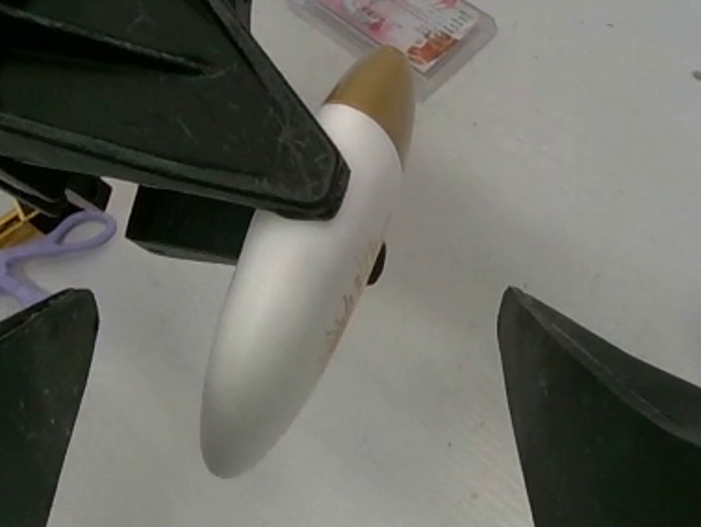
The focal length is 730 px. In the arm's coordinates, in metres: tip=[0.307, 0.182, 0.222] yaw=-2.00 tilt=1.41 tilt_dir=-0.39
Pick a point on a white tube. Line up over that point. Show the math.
White tube: pixel (297, 266)
Where the gripper would land: (294, 310)
Error right in the image ≈ 0.004 m
Error up in the image ≈ 0.003 m
Image right, in the arm's axes = (cos(yaw), sin(yaw)) = (cos(-2.00), sin(-2.00)) = (-0.416, -0.909)
Image up, in the arm's axes = (-sin(yaw), cos(yaw)) = (0.909, -0.416)
Move = error right × image right + error up × image up = 0.004 × (-0.416, -0.909) + 0.003 × (0.909, -0.416) = (0.001, -0.005) m
New position = tip + move = (0.307, 0.182) + (0.001, -0.005) = (0.308, 0.177) m
Length of the move = √(0.001² + (-0.005)²) = 0.005 m
Lined up before the move (within 0.02 m)? 0.005 < 0.02, so yes
